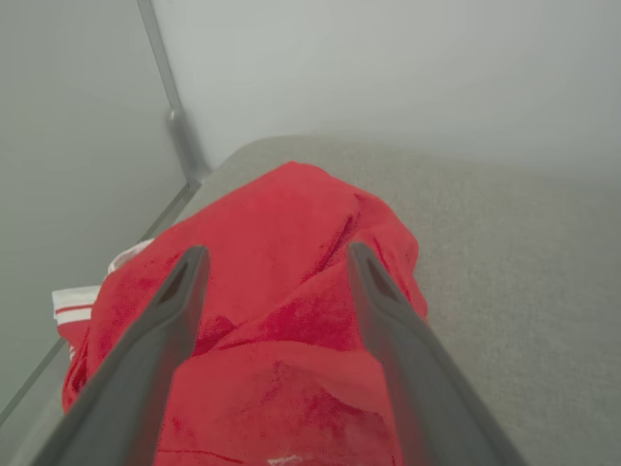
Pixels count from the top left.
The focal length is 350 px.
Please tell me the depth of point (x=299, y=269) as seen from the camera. 21.9 centimeters
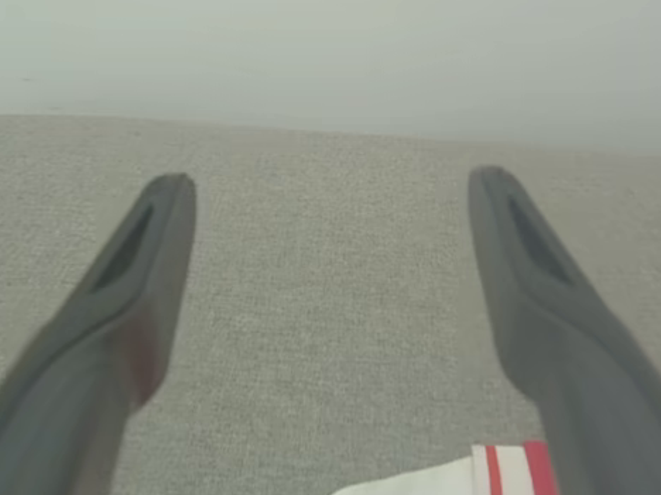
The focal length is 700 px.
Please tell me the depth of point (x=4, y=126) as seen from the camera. 49.3 centimeters
